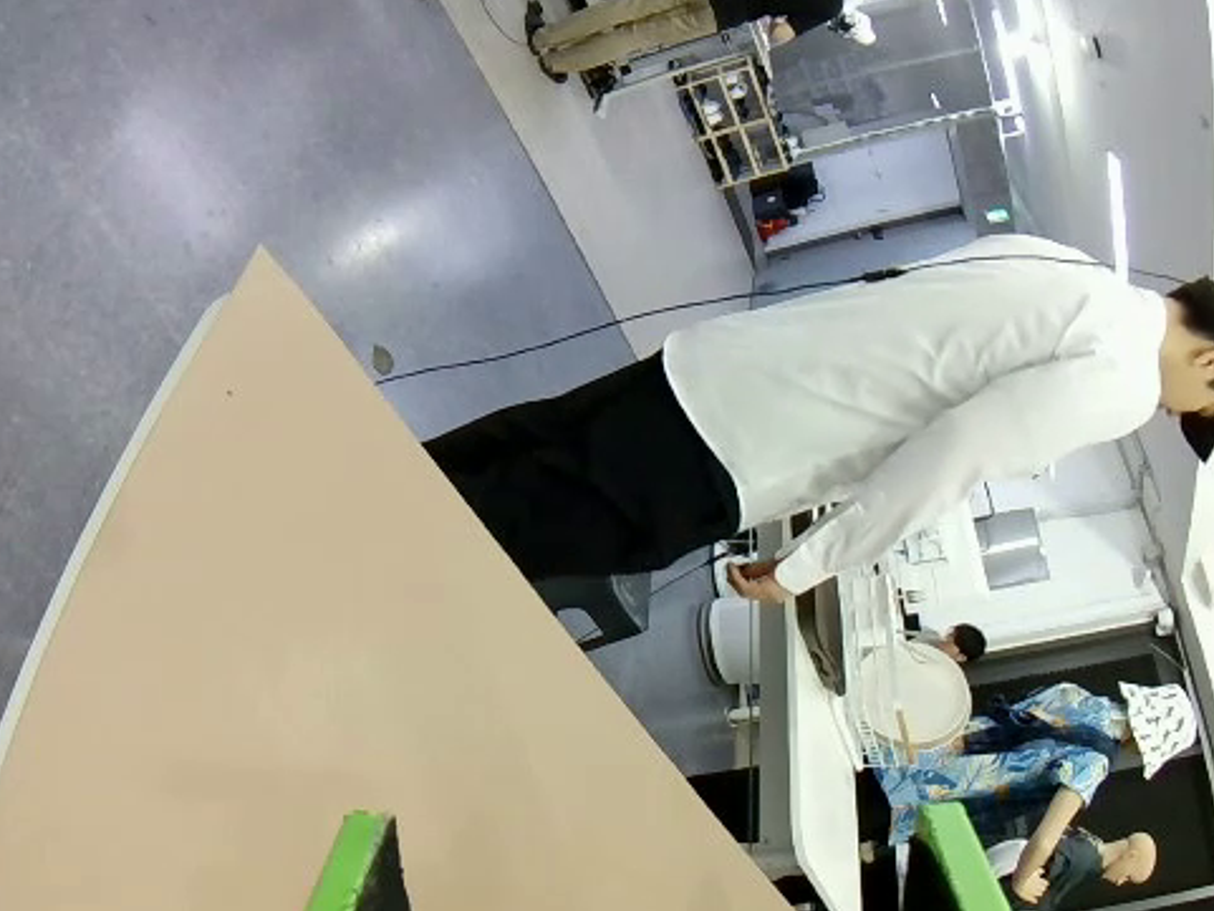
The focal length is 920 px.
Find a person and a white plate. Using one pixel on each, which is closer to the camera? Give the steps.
Person: at (899, 412), depth ≈ 113.4 cm
White plate: at (919, 697), depth ≈ 198.8 cm
Comparison: 113.4 < 198.8
Closer: person
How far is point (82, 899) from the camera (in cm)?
24.3
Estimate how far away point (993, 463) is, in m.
1.105
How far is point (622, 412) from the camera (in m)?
1.228
